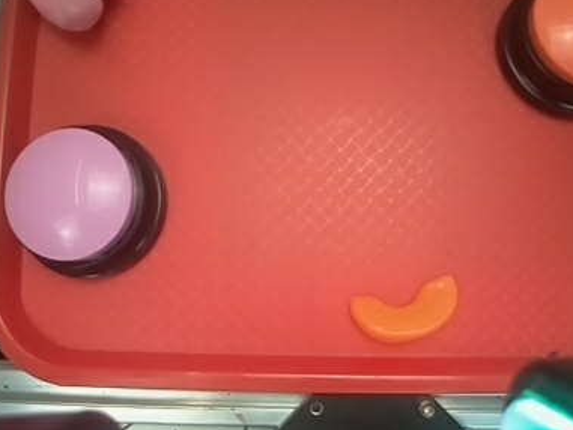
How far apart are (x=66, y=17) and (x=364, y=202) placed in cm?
19.5

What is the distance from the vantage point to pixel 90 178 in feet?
0.863

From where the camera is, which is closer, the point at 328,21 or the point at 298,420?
the point at 298,420

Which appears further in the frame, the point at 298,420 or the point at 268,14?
the point at 268,14

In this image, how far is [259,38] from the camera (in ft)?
1.003

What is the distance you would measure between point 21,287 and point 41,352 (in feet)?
0.132

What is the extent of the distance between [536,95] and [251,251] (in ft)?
0.620

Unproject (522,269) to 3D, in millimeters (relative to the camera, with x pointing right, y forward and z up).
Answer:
(137, 276, -31)

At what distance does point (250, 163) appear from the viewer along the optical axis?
0.965ft

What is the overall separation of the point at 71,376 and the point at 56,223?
85 millimetres

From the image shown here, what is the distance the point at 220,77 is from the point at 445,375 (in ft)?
0.704

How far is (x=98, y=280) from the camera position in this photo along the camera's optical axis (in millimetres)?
288

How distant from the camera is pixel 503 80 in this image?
0.967 ft

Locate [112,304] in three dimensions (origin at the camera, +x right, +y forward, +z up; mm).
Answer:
(-100, 285, -51)

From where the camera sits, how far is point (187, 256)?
11.32 inches

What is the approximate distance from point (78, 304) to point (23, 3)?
18.3cm

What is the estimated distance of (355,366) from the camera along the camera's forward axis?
0.268m

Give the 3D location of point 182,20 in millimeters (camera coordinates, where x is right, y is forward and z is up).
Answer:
(-62, 310, 117)

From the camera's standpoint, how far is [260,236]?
0.287 metres

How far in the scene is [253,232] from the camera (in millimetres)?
288
